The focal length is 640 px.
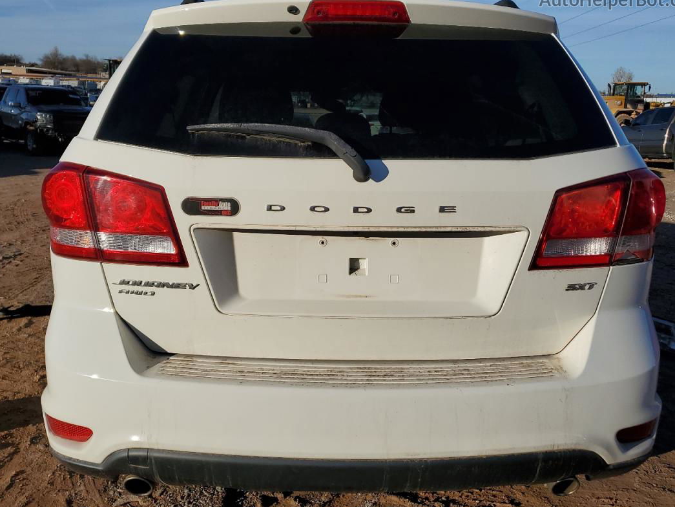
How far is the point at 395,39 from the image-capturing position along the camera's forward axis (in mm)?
2194

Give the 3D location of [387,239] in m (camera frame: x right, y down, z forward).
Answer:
(0.16, -0.04, 1.98)

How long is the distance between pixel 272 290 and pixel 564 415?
3.21 ft

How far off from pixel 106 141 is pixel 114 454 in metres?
0.99

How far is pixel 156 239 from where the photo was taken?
6.44 ft

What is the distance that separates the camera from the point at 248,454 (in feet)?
6.25

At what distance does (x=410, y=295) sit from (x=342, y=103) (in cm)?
70

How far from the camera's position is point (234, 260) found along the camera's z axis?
2.00 m

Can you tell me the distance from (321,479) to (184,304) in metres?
0.68

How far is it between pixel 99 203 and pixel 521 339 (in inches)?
55.1

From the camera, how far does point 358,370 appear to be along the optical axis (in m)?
1.99

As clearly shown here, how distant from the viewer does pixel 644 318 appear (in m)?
2.10

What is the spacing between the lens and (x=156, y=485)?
2.12 m

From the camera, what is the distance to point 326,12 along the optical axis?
213 centimetres

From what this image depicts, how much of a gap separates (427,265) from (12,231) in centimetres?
740

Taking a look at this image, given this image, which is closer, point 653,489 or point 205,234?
point 205,234

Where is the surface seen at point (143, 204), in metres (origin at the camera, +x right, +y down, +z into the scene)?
(-0.60, -0.15, 1.95)

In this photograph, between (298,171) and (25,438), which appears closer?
(298,171)

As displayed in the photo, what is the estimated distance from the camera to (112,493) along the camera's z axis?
2.67 meters

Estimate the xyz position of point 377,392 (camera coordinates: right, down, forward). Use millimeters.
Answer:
(119, 415, 1891)
